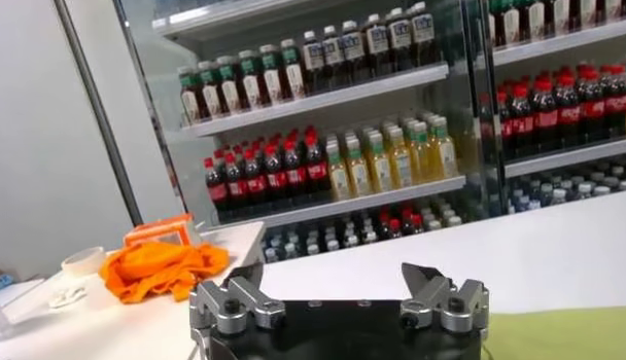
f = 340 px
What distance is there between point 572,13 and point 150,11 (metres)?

Estimated: 1.33 m.

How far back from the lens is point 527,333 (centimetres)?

About 35 cm.

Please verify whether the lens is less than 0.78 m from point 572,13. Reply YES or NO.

NO.

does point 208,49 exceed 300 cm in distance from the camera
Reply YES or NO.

NO.

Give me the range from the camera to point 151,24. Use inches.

I'd say 43 in.

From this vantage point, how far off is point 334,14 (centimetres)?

Looks like 132 cm.

